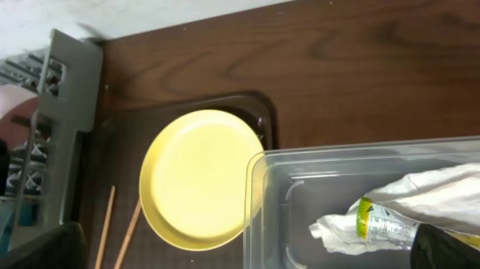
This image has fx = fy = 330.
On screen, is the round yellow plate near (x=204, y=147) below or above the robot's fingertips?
above
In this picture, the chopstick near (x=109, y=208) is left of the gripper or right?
left
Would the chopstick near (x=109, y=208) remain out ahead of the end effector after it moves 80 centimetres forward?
no
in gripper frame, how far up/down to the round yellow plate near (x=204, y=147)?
down 14.3 centimetres
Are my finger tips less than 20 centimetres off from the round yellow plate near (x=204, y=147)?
no
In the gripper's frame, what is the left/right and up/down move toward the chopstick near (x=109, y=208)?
left 20.1 centimetres, then down 23.6 centimetres
